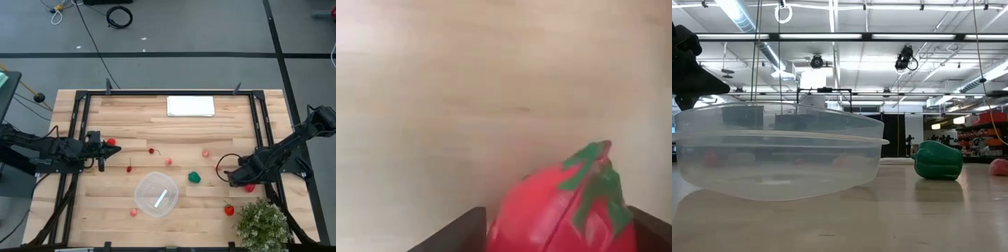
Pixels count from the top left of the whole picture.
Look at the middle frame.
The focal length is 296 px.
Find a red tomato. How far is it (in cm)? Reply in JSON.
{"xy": [559, 247], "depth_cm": 7.5}
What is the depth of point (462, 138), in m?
0.096
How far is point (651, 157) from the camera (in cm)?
11.1
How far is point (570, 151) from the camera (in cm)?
10.4
